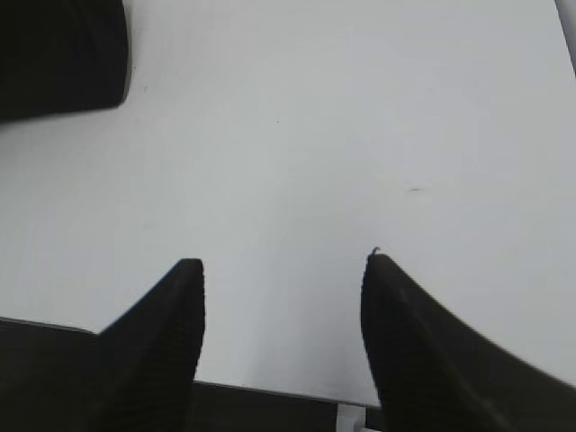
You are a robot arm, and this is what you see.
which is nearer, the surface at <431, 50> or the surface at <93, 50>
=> The surface at <93, 50>
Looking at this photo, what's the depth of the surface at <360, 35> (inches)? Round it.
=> 19 inches
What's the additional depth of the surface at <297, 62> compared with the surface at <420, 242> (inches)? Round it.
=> 3 inches
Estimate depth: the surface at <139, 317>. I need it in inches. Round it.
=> 3 inches
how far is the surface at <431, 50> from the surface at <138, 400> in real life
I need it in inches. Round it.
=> 19 inches
